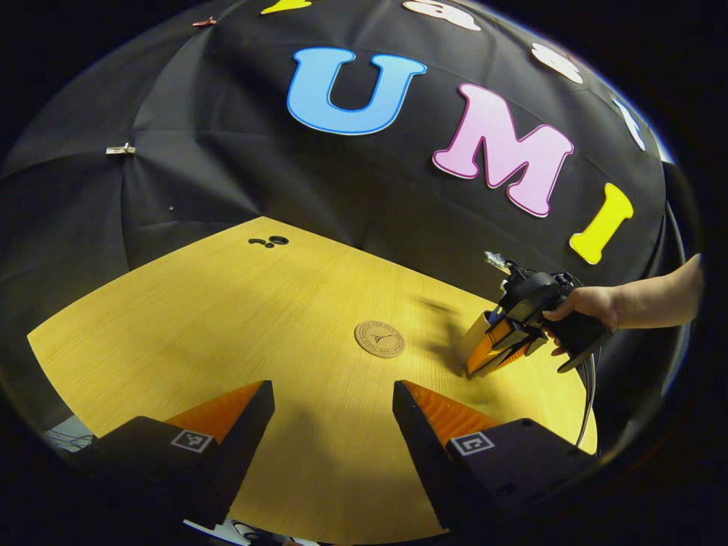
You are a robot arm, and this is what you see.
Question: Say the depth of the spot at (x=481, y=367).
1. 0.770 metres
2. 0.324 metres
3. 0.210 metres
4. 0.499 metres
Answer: 2. 0.324 metres

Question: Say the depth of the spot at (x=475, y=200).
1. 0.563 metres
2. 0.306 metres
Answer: 1. 0.563 metres

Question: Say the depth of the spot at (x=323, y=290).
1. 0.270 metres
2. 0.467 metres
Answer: 2. 0.467 metres

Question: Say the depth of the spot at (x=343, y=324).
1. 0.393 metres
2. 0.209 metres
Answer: 1. 0.393 metres

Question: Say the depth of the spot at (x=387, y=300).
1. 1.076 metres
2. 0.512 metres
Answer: 2. 0.512 metres

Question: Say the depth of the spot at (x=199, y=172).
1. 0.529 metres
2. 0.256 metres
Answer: 1. 0.529 metres

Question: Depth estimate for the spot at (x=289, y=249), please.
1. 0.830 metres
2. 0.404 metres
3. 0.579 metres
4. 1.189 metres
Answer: 3. 0.579 metres

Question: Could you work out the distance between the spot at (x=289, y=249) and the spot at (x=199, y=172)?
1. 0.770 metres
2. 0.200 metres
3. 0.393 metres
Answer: 3. 0.393 metres

